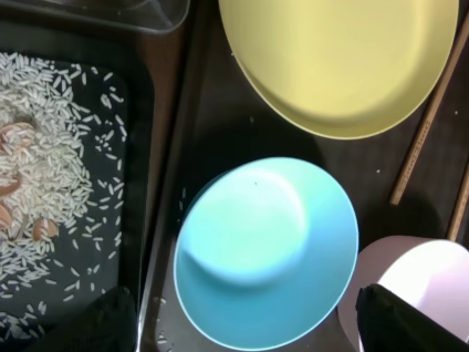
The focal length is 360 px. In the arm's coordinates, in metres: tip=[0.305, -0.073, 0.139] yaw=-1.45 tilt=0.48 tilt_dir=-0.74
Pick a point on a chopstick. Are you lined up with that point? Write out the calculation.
Chopstick: at (468, 178)
Going straight down, the gripper lands at: (158, 198)
Offset right in the picture ≈ 0.270 m
Offset up in the picture ≈ 0.000 m
Picture right, in the arm's axes = (cos(yaw), sin(yaw)) = (cos(-1.45), sin(-1.45)) = (0.121, -0.993)
Picture up, in the arm's axes = (-sin(yaw), cos(yaw)) = (0.993, 0.121)
Move = offset right × picture right + offset up × picture up = 0.270 × (0.121, -0.993) + 0.000 × (0.993, 0.121) = (0.033, -0.268) m
Goal = tip + move = (0.305, -0.073) + (0.033, -0.268) = (0.338, -0.341) m
Distance to move = √(0.033² + (-0.268)²) = 0.270 m
Lined up (within 0.02 m)? 0.270 ≥ 0.02, so no
